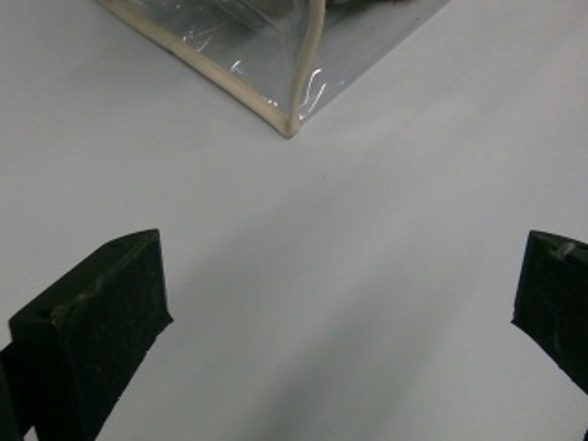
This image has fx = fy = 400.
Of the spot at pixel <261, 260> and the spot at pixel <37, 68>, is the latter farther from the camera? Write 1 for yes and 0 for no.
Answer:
1
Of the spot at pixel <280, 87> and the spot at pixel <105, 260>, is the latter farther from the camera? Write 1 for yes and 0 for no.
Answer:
0
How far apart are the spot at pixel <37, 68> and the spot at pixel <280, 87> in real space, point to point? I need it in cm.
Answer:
roughly 16.3cm
